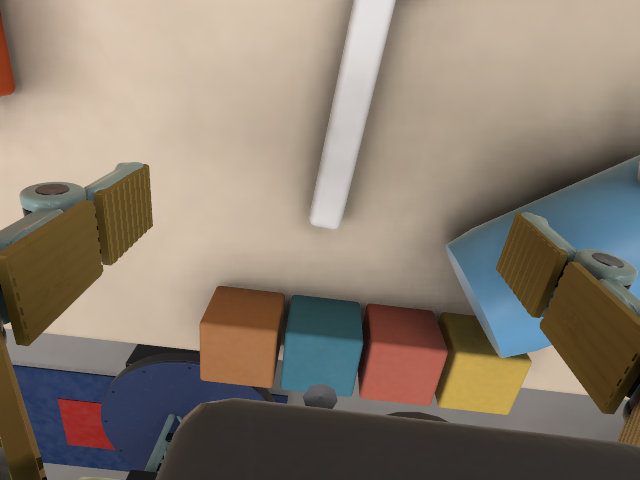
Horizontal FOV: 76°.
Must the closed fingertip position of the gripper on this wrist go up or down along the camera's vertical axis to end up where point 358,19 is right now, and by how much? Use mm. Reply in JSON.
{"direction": "up", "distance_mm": 108}

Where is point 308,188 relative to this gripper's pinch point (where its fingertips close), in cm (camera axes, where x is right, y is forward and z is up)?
(-1.3, 8.4, 2.5)

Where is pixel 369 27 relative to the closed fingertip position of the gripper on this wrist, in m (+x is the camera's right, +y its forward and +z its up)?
(0.022, 0.019, 0.105)

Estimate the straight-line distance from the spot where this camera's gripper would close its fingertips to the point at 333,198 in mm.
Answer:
66

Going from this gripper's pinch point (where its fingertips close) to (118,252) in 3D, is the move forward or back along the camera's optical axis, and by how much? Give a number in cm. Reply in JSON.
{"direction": "back", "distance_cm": 2.9}

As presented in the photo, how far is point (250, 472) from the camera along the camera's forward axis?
2.1 centimetres

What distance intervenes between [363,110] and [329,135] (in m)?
0.03

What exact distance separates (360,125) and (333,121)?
16mm

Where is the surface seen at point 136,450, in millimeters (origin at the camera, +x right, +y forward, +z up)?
(-521, 1170, -598)

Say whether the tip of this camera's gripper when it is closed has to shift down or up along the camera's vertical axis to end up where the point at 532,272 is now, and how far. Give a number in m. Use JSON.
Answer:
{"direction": "down", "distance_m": 0.025}

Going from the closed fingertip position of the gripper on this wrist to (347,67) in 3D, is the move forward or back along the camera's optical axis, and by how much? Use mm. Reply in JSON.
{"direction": "forward", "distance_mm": 29}

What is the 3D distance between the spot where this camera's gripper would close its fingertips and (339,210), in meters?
0.07

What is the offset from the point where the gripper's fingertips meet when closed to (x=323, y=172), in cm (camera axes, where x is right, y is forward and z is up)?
(-0.3, 5.7, 3.2)

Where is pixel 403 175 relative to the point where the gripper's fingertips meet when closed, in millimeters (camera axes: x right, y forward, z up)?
(52, 78, 33)

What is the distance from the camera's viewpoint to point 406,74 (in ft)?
0.83

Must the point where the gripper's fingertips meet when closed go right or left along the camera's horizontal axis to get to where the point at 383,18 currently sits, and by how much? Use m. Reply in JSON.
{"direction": "right", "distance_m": 0.029}

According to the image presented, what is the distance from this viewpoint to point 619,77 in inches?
9.87

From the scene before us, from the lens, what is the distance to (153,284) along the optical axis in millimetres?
329

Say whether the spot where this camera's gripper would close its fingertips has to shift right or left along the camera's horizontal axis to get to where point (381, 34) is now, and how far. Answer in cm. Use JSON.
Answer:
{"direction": "right", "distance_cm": 2.9}

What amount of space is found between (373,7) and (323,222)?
0.421ft
